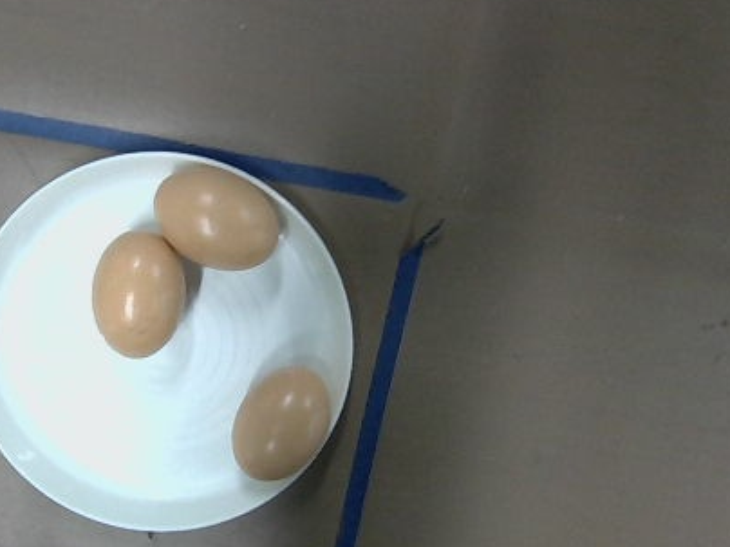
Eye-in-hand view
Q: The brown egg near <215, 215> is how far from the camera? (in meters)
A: 0.362 metres
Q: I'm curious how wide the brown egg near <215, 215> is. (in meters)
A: 0.053 metres
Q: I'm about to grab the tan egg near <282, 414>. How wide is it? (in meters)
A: 0.044 metres
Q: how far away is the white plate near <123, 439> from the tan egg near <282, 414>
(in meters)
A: 0.088 metres
